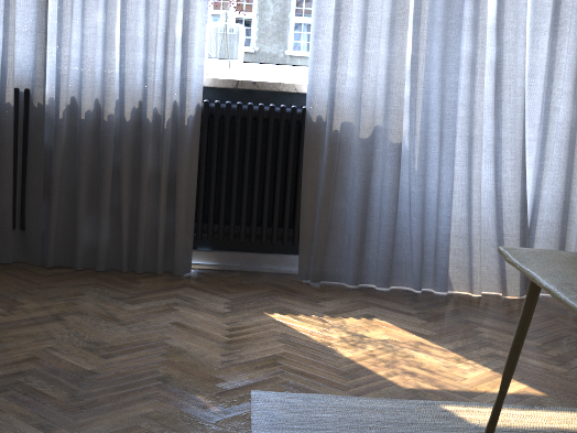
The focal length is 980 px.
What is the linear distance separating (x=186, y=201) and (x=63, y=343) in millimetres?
1145

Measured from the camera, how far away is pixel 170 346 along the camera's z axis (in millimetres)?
3122

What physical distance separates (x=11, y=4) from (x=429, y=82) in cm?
174

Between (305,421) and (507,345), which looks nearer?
(305,421)

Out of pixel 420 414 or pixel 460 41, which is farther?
pixel 460 41

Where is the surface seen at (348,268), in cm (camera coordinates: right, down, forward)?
(25, 22, 415)

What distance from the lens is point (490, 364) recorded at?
10.4 ft

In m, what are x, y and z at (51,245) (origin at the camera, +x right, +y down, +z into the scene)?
(-0.99, 0.12, 4.07)

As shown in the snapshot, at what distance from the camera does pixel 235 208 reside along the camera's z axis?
4146 millimetres

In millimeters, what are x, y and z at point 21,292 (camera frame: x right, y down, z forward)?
(-1005, 286, 3672)

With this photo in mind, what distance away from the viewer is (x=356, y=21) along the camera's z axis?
13.2ft

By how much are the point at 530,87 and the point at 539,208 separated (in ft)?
1.68

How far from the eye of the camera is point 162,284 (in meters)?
3.95

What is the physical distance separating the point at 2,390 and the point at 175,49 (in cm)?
184

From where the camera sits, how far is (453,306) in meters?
3.92

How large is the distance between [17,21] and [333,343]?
1901mm

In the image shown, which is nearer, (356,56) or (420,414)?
(420,414)

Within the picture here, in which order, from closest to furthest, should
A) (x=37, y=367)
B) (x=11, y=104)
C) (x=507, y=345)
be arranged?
(x=37, y=367) → (x=507, y=345) → (x=11, y=104)

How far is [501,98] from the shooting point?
158 inches

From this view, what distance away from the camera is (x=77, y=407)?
254 centimetres

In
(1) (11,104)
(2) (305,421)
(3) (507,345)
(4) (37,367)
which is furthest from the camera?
(1) (11,104)

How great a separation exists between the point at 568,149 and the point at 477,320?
0.92 m

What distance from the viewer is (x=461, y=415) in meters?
2.67
